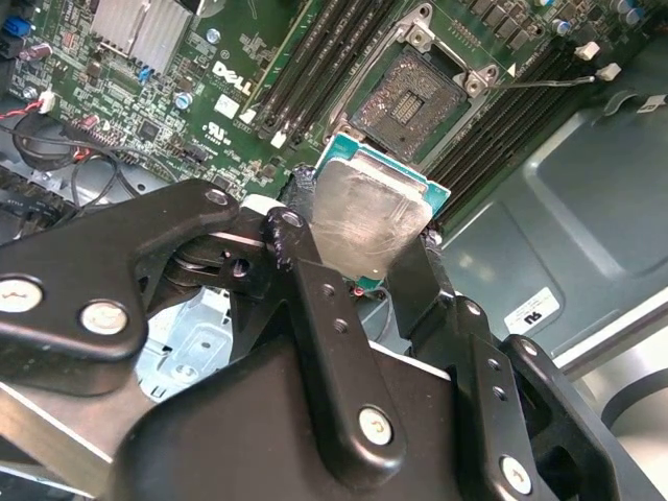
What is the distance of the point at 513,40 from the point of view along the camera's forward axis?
239 millimetres

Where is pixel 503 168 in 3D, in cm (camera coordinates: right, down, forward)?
(12.1, -5.6, 29.0)

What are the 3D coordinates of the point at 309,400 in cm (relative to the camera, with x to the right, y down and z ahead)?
(-0.4, 2.5, 6.8)

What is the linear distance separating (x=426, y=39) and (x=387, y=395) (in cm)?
22.8

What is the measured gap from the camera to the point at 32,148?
10.83 inches

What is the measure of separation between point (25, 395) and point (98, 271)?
0.066 feet

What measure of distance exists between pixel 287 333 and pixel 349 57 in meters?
0.21

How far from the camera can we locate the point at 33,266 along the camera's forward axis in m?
0.06

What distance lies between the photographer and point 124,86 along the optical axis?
0.26 m

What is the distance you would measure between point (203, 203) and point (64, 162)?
0.776 ft

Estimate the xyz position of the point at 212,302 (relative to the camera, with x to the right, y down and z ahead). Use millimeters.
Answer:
(-76, 34, 262)

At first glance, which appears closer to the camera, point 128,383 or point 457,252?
point 128,383

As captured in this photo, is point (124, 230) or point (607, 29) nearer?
point (124, 230)

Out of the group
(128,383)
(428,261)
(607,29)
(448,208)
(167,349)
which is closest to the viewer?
(128,383)

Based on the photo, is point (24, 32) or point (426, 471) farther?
point (24, 32)

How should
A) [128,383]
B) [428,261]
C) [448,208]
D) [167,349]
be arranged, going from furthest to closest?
[448,208]
[167,349]
[428,261]
[128,383]

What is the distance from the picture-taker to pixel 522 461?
0.07m

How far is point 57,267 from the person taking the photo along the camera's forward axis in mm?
64

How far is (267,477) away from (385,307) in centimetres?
30.1

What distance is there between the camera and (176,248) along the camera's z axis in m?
0.10

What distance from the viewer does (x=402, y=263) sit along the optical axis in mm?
151

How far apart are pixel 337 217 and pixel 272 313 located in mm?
60

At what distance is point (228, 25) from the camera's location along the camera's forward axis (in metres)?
0.24
